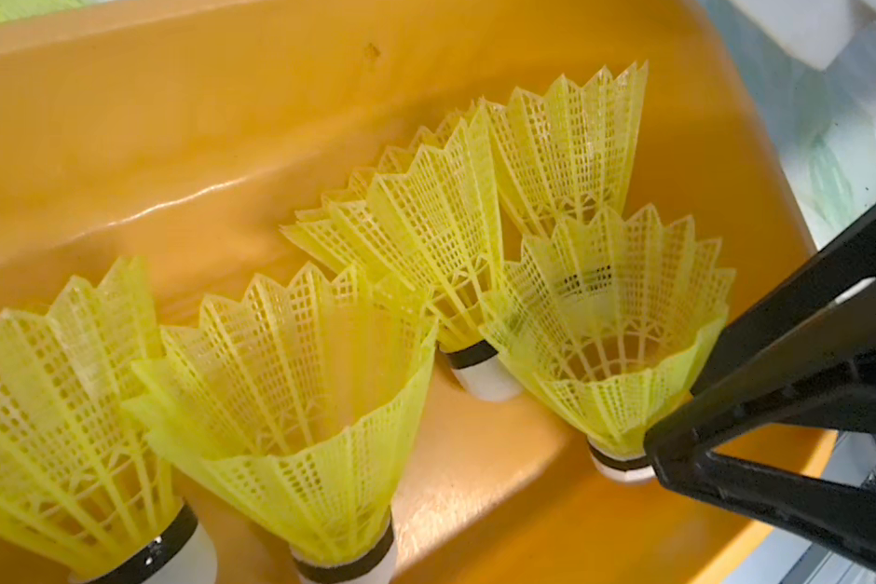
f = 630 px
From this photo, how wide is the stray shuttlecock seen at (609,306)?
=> 0.060 m
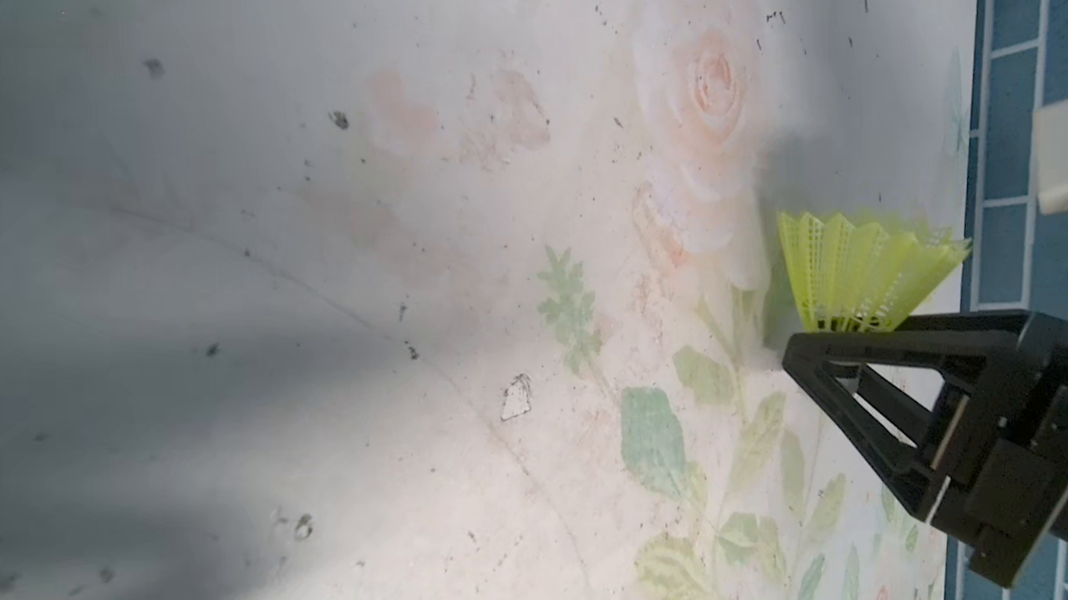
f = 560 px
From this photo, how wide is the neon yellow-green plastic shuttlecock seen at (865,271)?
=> 0.040 m
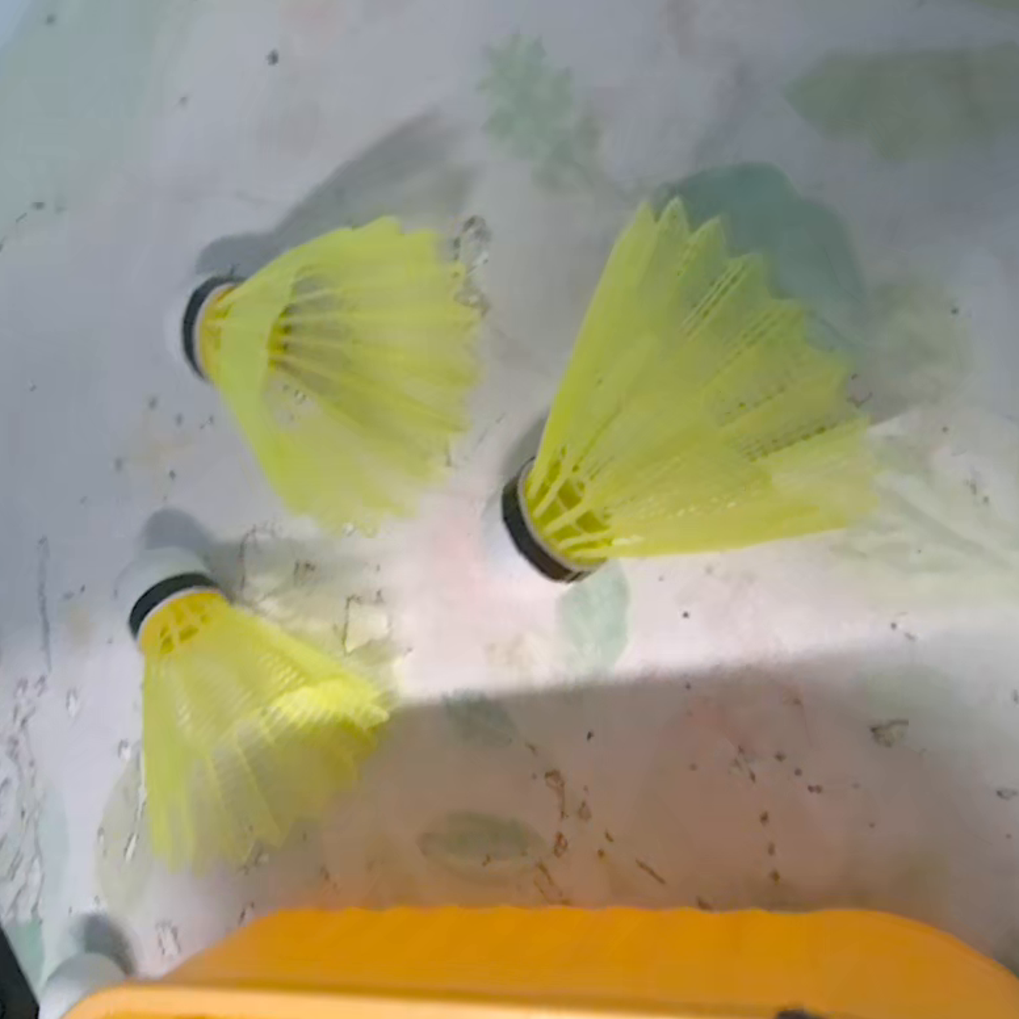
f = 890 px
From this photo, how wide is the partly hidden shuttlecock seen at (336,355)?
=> 0.062 m
